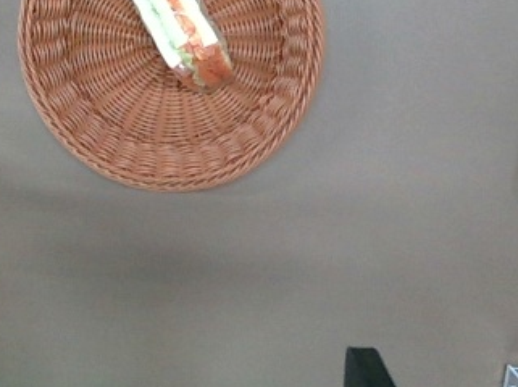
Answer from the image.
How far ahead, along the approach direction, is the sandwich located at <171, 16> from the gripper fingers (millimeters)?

397

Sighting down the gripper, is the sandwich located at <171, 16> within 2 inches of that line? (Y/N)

N.

